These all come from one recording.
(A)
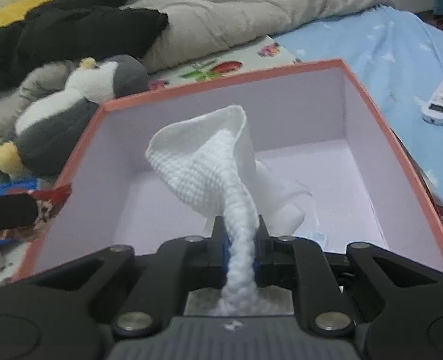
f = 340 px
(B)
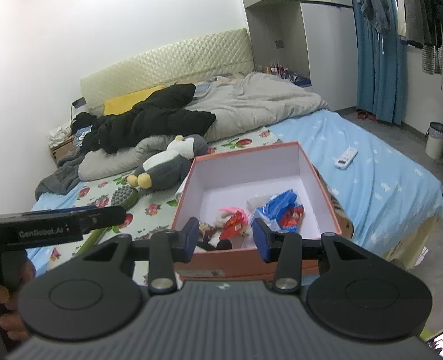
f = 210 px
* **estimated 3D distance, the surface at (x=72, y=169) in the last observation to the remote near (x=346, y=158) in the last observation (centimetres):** 133.0
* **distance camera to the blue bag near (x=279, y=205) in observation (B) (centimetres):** 43.9
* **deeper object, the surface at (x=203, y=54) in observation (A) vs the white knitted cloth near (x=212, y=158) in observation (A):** surface at (x=203, y=54) in observation (A)
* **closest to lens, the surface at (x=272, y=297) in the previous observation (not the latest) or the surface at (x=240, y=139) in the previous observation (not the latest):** surface at (x=272, y=297) in the previous observation (not the latest)
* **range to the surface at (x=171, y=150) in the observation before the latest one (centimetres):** 18.0
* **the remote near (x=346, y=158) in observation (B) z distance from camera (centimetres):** 62.2
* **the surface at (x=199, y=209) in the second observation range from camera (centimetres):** 58.4
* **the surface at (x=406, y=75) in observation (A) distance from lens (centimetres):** 50.7
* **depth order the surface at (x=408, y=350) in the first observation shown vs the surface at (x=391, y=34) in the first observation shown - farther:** surface at (x=391, y=34) in the first observation shown
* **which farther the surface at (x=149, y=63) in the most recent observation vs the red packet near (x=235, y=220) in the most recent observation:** surface at (x=149, y=63) in the most recent observation
